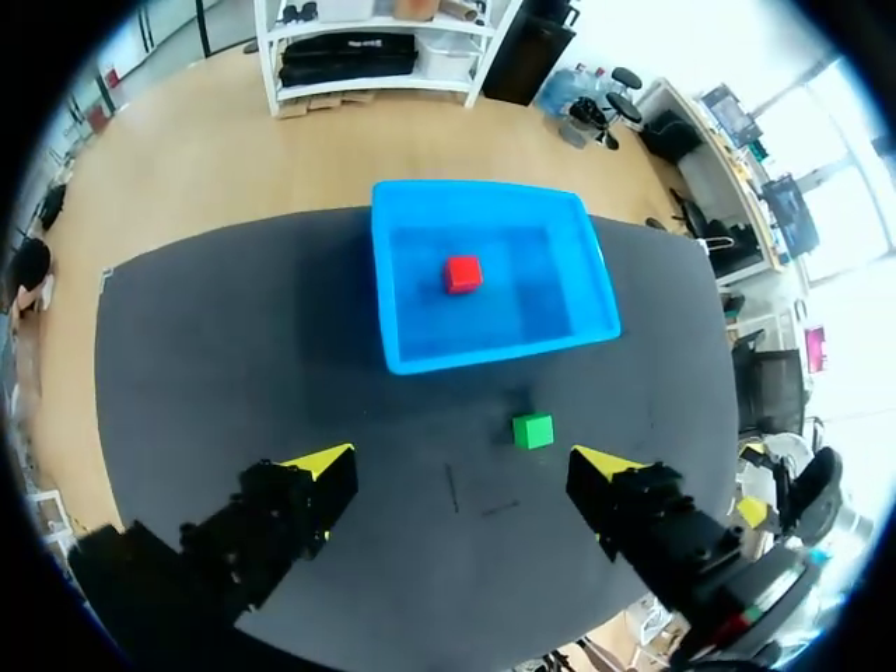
The vector from the blue plastic box seen at [546, 297] to the green cube seen at [534, 430] has a length of 152 mm.
The width of the small red cube seen at [462, 269] is 36 mm.
Seen from the camera, the small red cube seen at [462, 269] lies at a depth of 271 mm.
In this image, the depth of the blue plastic box is roughly 328 mm.
